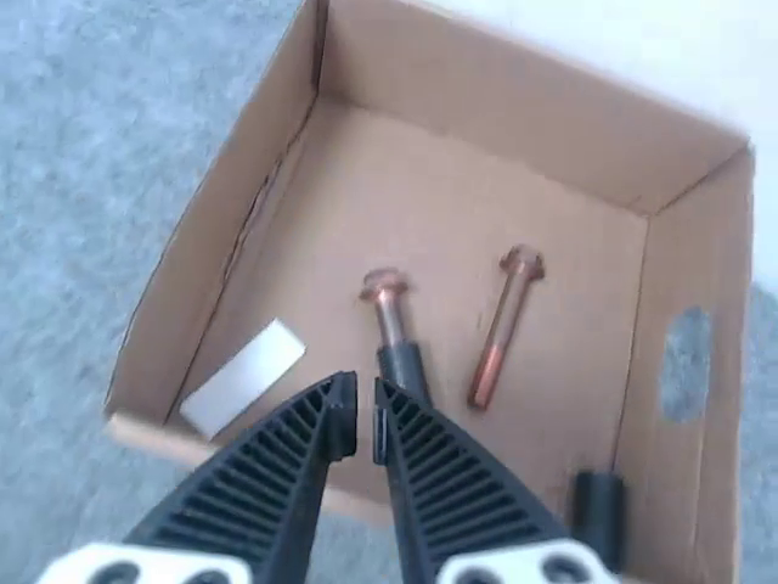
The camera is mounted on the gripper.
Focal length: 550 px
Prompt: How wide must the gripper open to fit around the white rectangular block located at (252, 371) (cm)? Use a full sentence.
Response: The width of the white rectangular block located at (252, 371) is 1.8 cm.

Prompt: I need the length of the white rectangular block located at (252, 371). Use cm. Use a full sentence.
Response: In real life, the white rectangular block located at (252, 371) is about 5.0 cm long.

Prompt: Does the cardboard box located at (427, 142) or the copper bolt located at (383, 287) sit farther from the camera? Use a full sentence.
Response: As for the cardboard box located at (427, 142) and the copper bolt located at (383, 287), the farther away is the cardboard box.

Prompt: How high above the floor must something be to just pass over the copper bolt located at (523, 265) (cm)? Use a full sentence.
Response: The top of the copper bolt located at (523, 265) is 1.8 cm above the floor.

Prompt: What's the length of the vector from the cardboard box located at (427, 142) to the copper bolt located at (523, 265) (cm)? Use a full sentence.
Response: The distance of the cardboard box located at (427, 142) from the copper bolt located at (523, 265) is about 7.7 cm.

